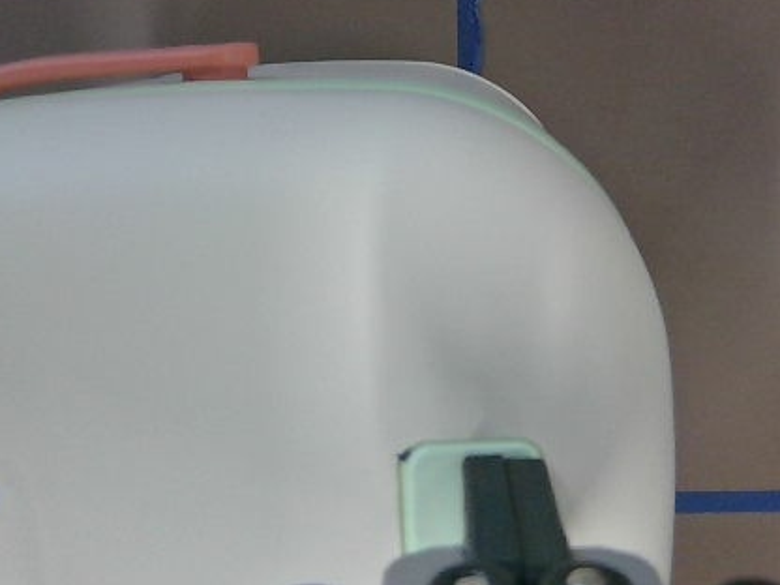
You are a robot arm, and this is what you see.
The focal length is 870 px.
<question>Move the jaws to point at the button near (439, 484): how far each way?</question>
<answer>Left by 1.2 cm, up by 0.5 cm</answer>
